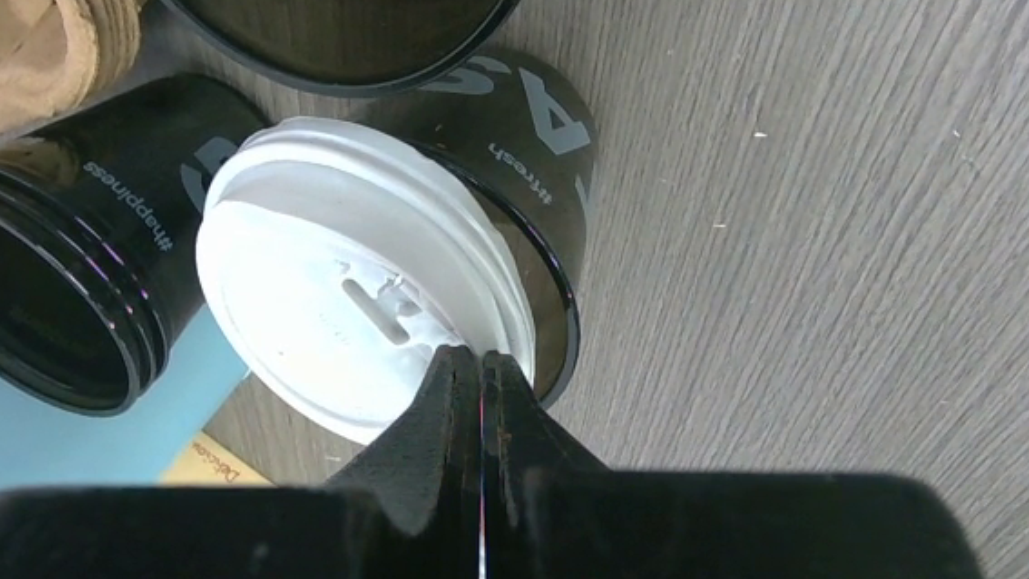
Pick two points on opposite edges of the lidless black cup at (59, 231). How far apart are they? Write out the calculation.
Actual size ~ 10.0 cm
Edges: (8, 380), (105, 102)
Size in pixels = sqrt((105 - 8)**2 + (380 - 102)**2) = 294 px
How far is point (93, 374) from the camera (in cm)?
24.3
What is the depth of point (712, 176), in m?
0.222
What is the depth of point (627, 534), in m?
0.032
